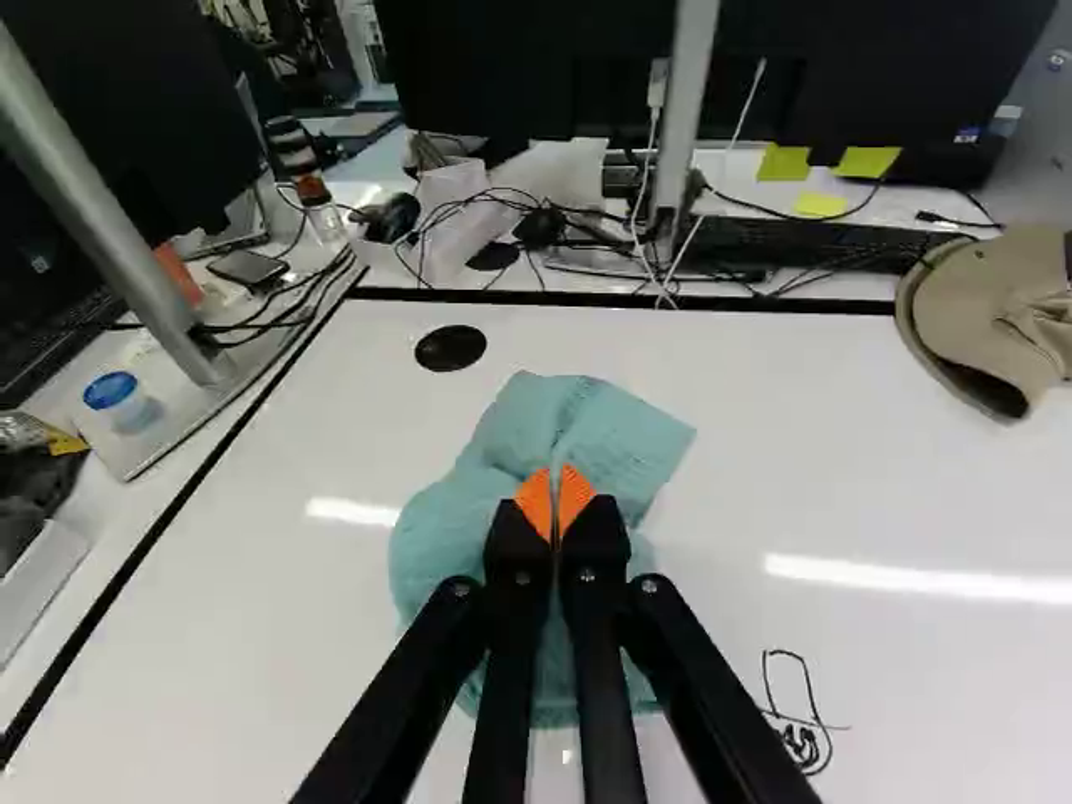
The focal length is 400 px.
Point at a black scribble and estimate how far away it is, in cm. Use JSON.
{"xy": [806, 736], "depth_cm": 23.6}
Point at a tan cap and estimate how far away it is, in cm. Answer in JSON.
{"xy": [984, 309], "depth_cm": 45.5}
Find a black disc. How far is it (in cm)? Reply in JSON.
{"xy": [456, 347], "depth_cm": 48.4}
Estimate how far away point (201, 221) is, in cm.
54.7
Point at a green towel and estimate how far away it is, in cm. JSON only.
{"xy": [541, 422], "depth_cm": 21.2}
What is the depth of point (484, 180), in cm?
65.3
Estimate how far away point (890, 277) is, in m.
0.540
